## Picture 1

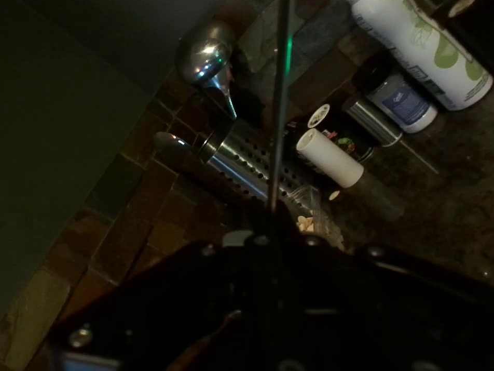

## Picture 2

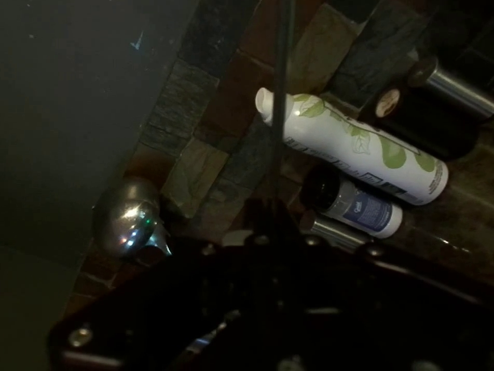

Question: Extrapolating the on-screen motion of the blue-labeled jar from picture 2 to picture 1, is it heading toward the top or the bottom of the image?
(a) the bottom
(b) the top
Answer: b

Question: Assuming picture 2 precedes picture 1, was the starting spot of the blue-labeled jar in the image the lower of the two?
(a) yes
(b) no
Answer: a

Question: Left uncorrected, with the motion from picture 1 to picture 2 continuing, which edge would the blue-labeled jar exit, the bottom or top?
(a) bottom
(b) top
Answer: a

